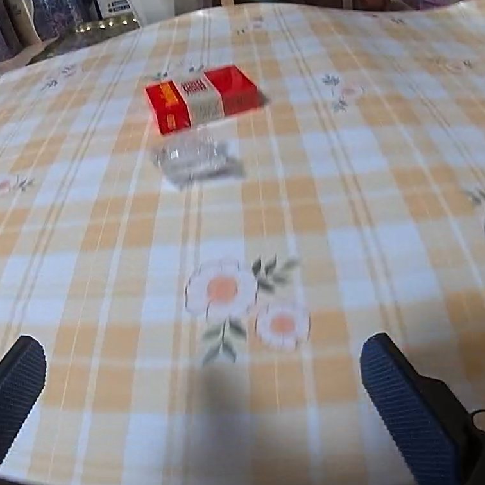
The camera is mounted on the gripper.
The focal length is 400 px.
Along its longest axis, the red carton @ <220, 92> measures 8.8 cm.
